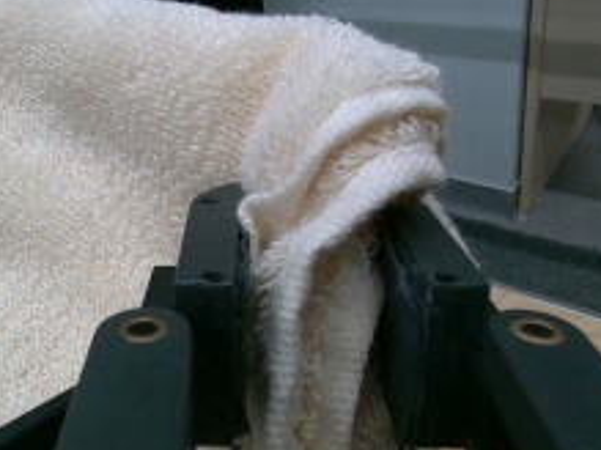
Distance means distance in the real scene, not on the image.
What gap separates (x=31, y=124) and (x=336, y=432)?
9.6 centimetres

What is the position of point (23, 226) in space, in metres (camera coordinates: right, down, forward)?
(-0.060, 0.000, 0.124)

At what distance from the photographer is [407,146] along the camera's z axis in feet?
0.298

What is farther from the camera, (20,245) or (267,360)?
(20,245)

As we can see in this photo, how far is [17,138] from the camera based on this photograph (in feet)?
0.430

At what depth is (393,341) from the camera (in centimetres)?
8.5

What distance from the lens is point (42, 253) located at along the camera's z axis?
0.121 metres

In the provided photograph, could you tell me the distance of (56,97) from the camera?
5.09 inches

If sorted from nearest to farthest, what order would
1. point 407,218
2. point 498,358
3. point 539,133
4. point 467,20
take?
1. point 498,358
2. point 407,218
3. point 467,20
4. point 539,133

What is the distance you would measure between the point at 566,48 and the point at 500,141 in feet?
0.864

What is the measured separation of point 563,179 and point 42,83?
170.4 centimetres

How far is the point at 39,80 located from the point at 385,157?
8.7 centimetres

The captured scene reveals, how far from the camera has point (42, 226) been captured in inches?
4.86

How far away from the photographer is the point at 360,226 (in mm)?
91

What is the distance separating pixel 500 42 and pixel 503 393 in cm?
138.8

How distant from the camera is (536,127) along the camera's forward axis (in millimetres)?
1417

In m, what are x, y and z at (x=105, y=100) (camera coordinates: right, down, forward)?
(-0.041, -0.026, 0.122)

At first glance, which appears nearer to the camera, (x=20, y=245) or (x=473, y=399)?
(x=473, y=399)

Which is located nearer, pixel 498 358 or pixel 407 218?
pixel 498 358

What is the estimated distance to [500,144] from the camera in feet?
4.824

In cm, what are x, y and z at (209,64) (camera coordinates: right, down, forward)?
(-1.7, -3.1, 11.1)

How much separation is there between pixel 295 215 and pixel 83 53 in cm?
6.8

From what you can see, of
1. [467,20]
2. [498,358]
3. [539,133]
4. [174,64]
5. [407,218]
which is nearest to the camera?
[498,358]
